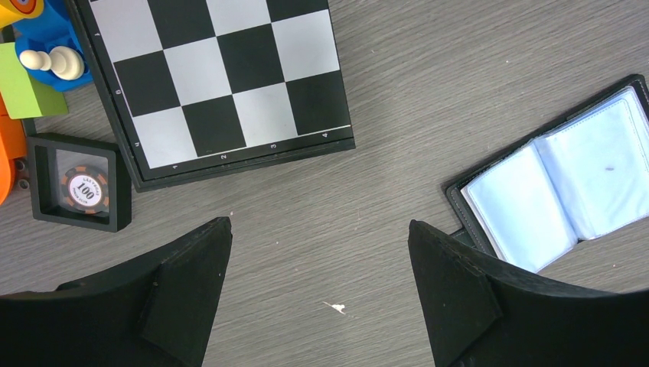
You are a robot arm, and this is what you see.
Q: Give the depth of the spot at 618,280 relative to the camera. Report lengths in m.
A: Roughly 0.283 metres from the viewpoint.
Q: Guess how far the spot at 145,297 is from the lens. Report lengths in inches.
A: 3.1 inches from the camera.
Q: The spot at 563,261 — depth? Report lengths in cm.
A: About 28.0 centimetres.
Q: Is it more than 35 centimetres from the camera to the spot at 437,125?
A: No
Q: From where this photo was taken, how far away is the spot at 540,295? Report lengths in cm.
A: Around 6.0 centimetres.
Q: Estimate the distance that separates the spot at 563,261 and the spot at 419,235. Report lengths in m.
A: Somewhere around 0.228 metres.
